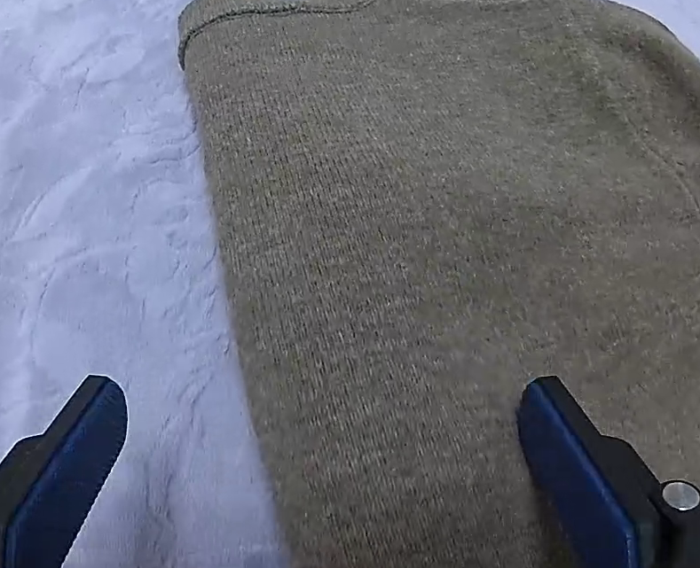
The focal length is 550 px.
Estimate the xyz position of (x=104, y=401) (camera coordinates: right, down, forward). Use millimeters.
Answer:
(-50, 25, 102)

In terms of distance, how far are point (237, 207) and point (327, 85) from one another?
0.052 meters

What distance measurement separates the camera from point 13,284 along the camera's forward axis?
171 millimetres

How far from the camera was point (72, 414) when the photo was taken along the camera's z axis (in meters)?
0.094

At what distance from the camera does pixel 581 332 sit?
13.3cm

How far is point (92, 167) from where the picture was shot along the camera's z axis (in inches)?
7.62

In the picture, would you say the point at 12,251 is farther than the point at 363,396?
Yes

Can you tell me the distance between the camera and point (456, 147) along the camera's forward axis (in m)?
0.156

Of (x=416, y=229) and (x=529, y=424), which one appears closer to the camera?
(x=529, y=424)

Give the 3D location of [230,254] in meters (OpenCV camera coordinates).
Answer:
(-0.032, -0.008, 0.142)

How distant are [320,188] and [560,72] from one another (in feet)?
0.340

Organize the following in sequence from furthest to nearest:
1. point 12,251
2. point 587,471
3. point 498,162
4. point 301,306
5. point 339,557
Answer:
1. point 12,251
2. point 498,162
3. point 301,306
4. point 339,557
5. point 587,471

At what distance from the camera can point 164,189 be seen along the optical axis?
0.191 meters

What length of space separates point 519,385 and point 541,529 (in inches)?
1.37

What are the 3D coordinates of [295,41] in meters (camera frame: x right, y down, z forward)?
(-0.019, -0.085, 0.179)

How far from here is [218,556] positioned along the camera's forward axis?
14.2 centimetres

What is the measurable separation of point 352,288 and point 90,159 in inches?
5.19

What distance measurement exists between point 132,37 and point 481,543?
0.242 m

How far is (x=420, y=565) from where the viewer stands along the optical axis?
0.103m

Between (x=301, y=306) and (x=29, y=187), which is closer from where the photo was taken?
(x=301, y=306)

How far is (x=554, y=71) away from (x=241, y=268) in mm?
131

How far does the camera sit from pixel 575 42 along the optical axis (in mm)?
183

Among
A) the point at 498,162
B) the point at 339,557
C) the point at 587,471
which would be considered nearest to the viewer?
the point at 587,471
